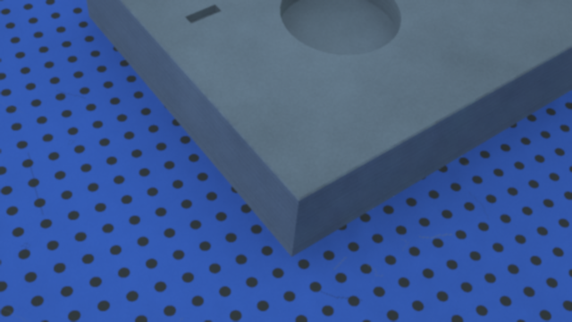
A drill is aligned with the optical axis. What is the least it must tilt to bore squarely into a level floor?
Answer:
~39 degrees
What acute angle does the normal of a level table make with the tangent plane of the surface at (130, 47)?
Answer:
~0 degrees
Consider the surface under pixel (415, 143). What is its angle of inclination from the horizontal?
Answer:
~90 degrees
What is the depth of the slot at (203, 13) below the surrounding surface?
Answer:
~0.3 cm
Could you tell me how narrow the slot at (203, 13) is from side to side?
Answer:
~0.4 cm
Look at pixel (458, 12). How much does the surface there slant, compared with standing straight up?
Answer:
~90 degrees
